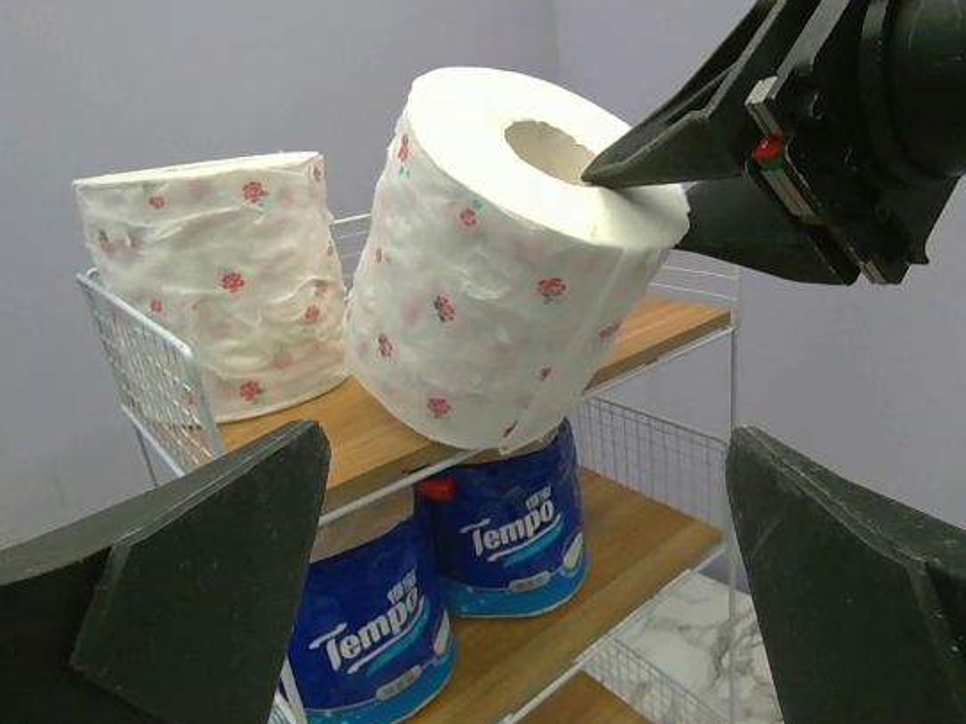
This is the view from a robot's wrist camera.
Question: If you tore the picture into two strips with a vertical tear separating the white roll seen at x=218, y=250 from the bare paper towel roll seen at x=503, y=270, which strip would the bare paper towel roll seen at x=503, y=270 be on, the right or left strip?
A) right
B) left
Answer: A

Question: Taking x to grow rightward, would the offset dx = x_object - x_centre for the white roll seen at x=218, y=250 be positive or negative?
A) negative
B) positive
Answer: A

